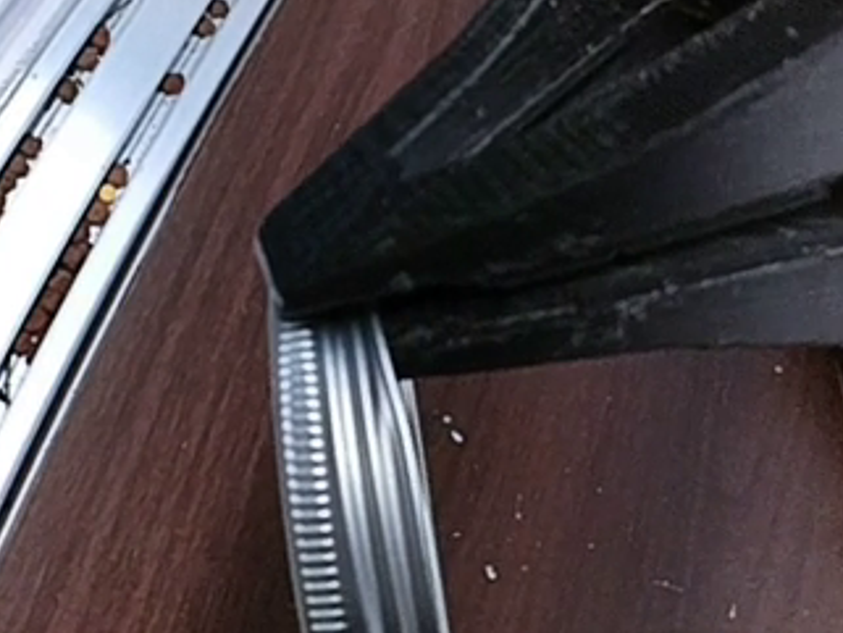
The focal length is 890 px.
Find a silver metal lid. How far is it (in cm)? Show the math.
Pixel: (350, 434)
Edge pixels: (295, 580), (436, 559)
Apparent size = √((436 - 295)² + (580 - 559)²) = 143 px
Actual size ≈ 1.2 cm
Depth = focal length · actual size / apparent size = 890 · 1.2 / 143 = 7.5 cm
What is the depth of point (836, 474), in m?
0.398
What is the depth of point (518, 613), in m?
0.295
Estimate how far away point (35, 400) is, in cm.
24.8
